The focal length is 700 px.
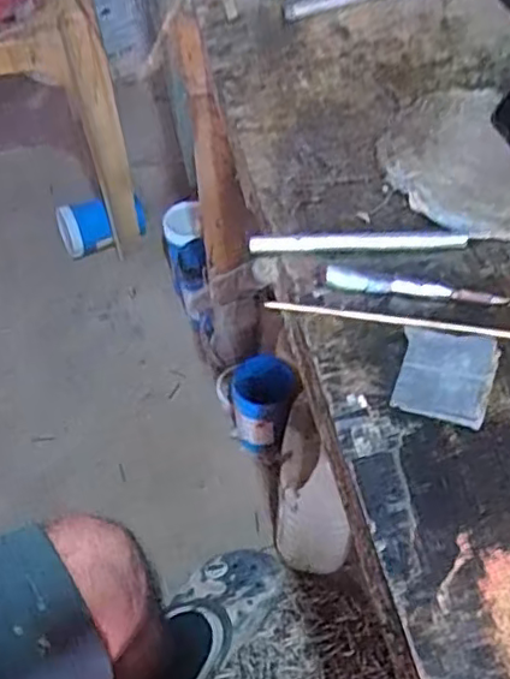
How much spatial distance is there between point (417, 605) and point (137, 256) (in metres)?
1.016

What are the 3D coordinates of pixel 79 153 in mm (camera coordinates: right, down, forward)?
(-344, -344, 1454)

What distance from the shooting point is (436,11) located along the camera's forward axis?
0.774 m

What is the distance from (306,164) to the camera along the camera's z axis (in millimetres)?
629

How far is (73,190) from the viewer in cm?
145.5

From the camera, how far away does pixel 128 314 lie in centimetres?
125.4

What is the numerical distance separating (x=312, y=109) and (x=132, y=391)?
0.600 metres

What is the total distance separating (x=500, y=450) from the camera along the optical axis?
0.452m

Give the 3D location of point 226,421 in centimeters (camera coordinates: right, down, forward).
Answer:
(-4.5, 13.2, 107.9)

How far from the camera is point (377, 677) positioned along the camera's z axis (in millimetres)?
800

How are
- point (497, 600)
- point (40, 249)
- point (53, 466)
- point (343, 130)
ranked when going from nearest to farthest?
point (497, 600), point (343, 130), point (53, 466), point (40, 249)

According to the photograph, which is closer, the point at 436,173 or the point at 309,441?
the point at 436,173

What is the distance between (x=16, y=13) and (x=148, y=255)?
41.0 centimetres

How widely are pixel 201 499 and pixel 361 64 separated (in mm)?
587

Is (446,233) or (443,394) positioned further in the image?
(446,233)

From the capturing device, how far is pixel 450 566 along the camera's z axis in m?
0.400

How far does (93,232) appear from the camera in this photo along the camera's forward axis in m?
1.282

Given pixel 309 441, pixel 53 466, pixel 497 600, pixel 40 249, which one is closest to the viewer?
pixel 497 600

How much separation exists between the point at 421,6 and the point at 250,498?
0.612 meters

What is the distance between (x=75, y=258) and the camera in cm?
131.4

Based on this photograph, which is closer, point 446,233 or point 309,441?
point 446,233

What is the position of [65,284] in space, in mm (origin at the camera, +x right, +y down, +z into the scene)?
(-345, -89, 1298)

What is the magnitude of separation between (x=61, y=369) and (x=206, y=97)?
0.562 m
